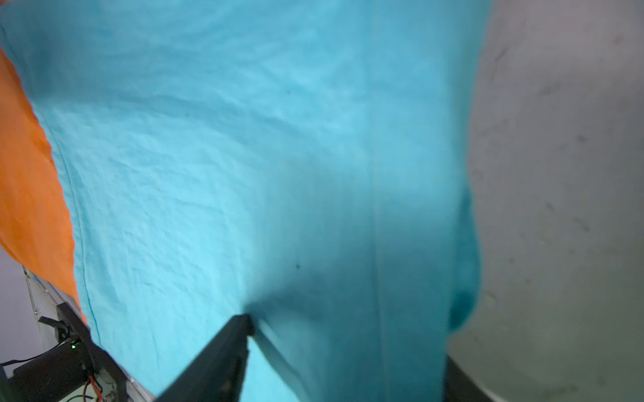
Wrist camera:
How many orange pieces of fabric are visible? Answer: One
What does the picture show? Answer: A close view of light blue fabric beside a pale grey surface, with dark gripper fingers at the bottom edge.
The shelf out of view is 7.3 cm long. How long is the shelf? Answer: 7.3 cm
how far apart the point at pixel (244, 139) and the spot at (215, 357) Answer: 64 millimeters
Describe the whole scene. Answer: A light blue cloth with visible seams fills most of the view, with orange fabric at the left edge. A pale grey, slightly marked surface is on the right. Blurry dark gripper fingers show at the bottom, and some black equipment with wires is in the lower left corner.
